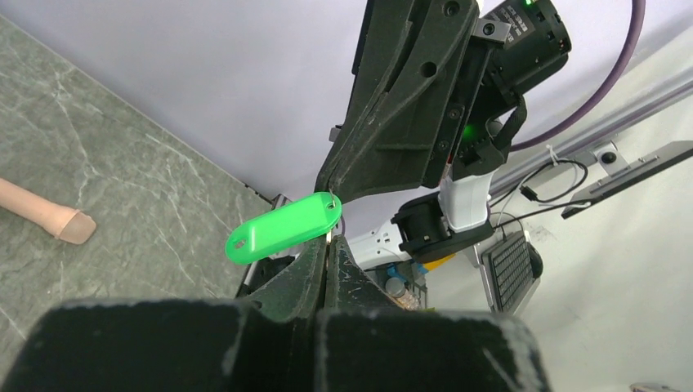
Along the camera's viewing axis, the green key located at x=284, y=228 is 0.134 m out.
For the green key located at x=284, y=228, the width is 0.016 m.
The longest measurement of the green key located at x=284, y=228 is around 0.049 m.
